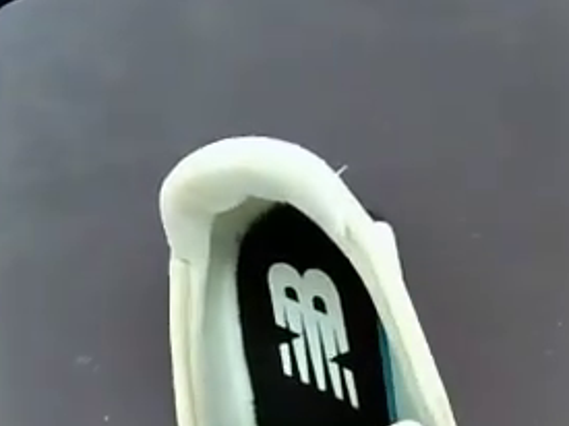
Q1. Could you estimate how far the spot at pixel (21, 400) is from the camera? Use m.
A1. 0.216 metres

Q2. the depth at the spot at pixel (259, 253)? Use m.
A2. 0.173 metres

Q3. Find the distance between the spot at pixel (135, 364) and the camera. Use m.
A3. 0.212 metres

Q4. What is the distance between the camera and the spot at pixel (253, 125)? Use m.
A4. 0.245 metres

